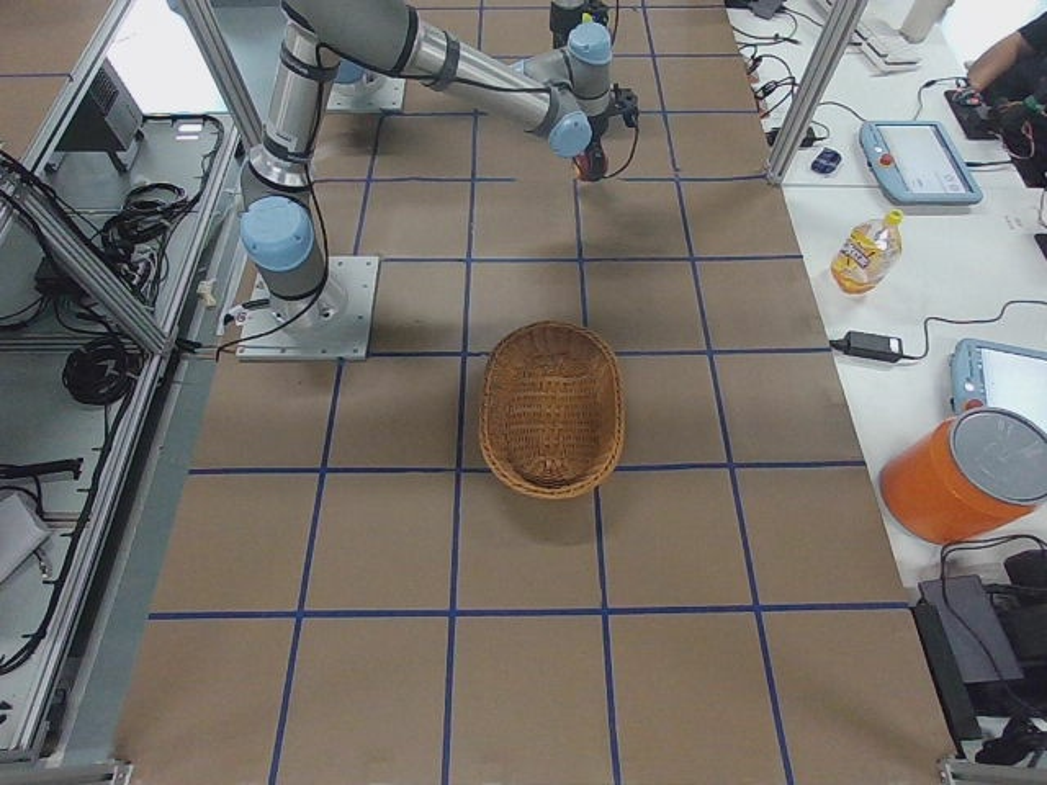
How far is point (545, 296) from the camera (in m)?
1.25
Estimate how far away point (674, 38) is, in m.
1.70
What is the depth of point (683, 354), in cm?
117.7
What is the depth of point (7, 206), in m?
1.37
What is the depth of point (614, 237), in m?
1.33
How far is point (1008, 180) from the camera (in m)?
1.51
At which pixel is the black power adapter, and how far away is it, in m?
(884, 347), 1.247 m
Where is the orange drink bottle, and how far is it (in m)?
(871, 249), 1.252 m
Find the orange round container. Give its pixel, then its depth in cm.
(972, 475), 91.4 cm
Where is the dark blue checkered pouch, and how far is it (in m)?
(826, 161), 1.520 m
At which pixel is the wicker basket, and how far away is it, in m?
(553, 412), 1.092 m
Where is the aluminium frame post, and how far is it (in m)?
(804, 120), 1.262 m
